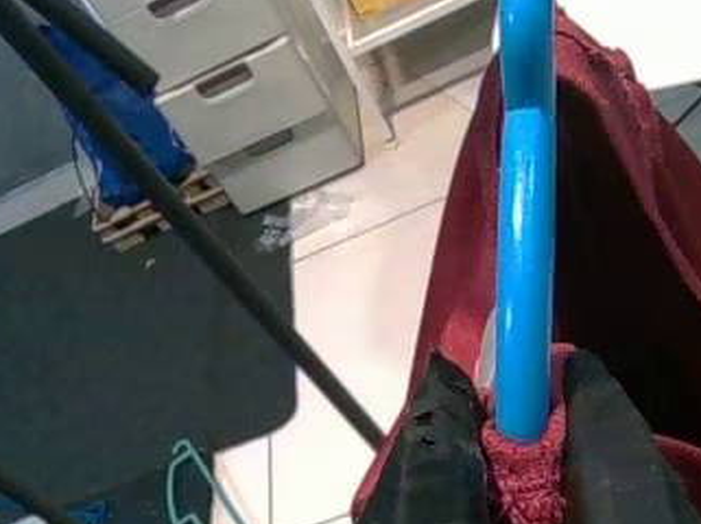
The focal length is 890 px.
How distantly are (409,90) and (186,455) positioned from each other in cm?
85.7

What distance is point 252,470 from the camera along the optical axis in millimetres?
1186

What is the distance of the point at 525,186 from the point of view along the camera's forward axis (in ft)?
0.304

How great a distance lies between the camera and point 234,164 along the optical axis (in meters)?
1.596

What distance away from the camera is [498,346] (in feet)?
0.289

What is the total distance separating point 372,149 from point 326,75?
0.512 ft

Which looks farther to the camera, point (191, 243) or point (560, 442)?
point (191, 243)

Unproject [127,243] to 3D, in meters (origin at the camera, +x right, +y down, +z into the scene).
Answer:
(-0.413, -0.033, 1.682)

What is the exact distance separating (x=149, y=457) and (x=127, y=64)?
825mm

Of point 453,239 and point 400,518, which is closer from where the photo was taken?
point 400,518

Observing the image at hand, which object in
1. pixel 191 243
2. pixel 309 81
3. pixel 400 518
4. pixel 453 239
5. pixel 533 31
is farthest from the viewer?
pixel 309 81

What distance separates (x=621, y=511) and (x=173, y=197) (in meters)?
0.587

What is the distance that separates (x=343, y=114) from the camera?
5.345 ft

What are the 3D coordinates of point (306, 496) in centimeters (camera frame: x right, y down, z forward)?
(-5.5, 30.1, 112.4)

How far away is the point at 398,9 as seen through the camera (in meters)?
1.624

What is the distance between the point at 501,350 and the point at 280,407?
118.6 centimetres

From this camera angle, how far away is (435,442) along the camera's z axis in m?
0.080

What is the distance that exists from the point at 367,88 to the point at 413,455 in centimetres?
157.9

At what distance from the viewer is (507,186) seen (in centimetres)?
9.4

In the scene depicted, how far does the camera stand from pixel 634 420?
3.13 inches

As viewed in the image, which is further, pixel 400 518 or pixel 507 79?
pixel 507 79

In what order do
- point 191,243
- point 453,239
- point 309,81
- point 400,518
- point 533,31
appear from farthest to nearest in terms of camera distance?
point 309,81 > point 191,243 > point 453,239 > point 533,31 > point 400,518

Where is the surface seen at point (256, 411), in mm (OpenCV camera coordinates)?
(-132, 214, 1260)
